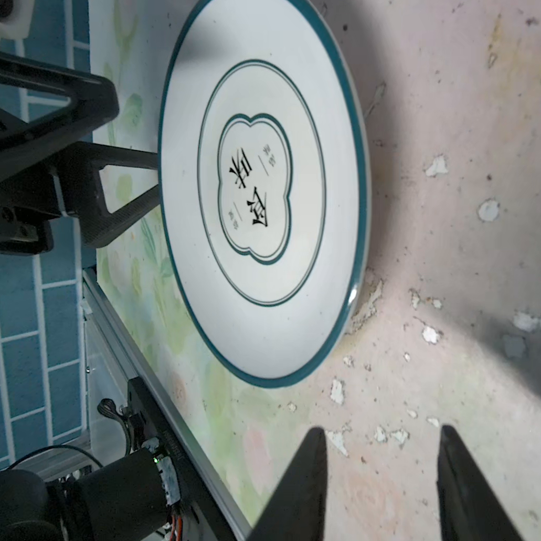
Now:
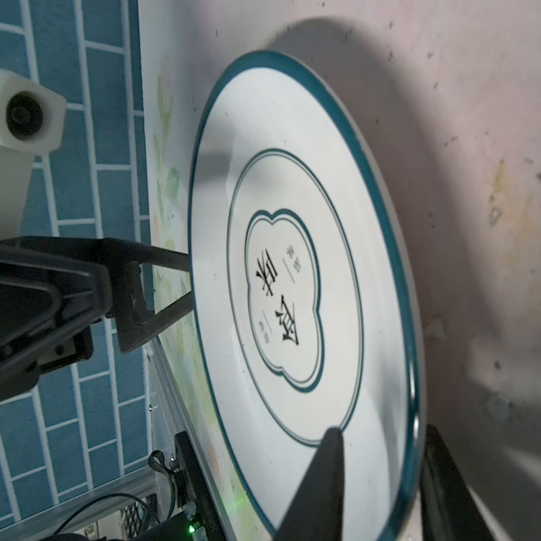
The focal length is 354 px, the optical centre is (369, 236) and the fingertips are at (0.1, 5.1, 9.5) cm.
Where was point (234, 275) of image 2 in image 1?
[205, 171]
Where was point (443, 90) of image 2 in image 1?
out of view
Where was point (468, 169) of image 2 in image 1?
[472, 27]
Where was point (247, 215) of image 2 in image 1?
[224, 118]
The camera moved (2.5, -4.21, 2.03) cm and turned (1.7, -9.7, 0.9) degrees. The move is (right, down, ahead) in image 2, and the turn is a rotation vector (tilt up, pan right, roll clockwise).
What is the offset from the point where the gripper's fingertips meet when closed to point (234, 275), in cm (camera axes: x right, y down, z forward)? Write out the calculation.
In image 1: (205, 171)
Lens distortion: small, but non-square pixels can throw off triangulation
Estimated depth: about 18.6 cm
Right of the camera = (x - centre x) * depth / focal length = (234 - 369) * 18.6 / 354 = -7.1 cm
Down from the camera = (y - centre y) * depth / focal length = (275 - 236) * 18.6 / 354 = 2.0 cm
Offset = (right, down, depth) - fingertips = (-7.1, 2.0, 18.6) - (0.1, 5.1, 9.5) = (-7.2, -3.1, 9.1) cm
Between the fingers? no
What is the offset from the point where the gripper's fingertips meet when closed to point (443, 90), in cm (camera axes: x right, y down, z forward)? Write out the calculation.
In image 1: out of view, so can't triangulate
Estimated depth: about 8.5 cm
Right of the camera: about 1.8 cm
Down from the camera: about -3.3 cm
Offset = (right, down, depth) - fingertips = (1.8, -3.3, 8.5) - (0.1, 5.1, 9.5) = (1.7, -8.4, -1.0) cm
Between the fingers? no
